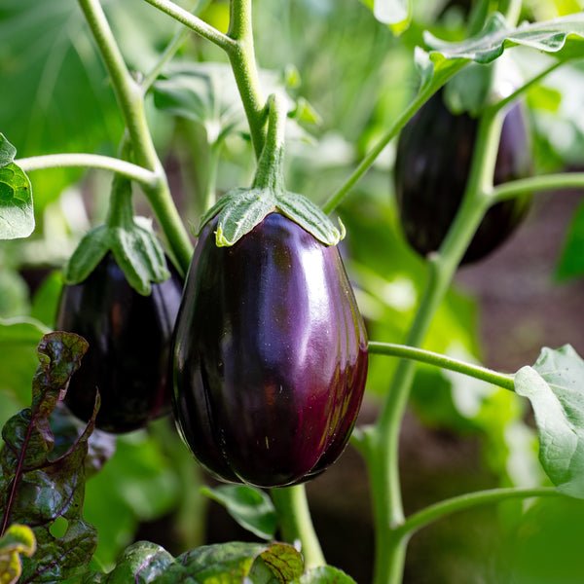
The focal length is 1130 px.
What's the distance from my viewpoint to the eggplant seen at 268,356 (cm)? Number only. 51.8
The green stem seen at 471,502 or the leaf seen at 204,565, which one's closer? leaf
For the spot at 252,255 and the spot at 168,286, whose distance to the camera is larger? spot at 168,286
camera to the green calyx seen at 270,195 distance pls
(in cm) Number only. 55.0
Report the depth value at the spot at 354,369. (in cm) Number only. 54.7
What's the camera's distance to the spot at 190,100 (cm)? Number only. 70.0
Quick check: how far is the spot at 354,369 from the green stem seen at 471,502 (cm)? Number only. 15.7
